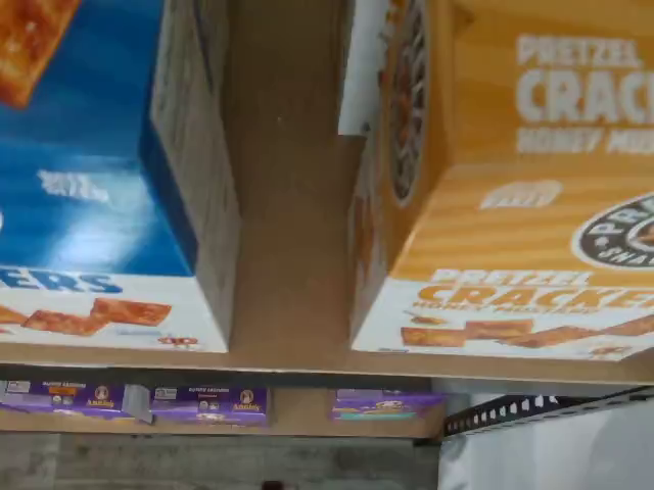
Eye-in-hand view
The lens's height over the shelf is 32 centimeters.
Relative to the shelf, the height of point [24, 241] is 16 centimeters.
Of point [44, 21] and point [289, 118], point [289, 118] is lower.
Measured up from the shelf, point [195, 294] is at 11 centimeters.
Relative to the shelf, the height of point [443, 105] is 21 centimeters.
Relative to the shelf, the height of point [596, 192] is 20 centimeters.
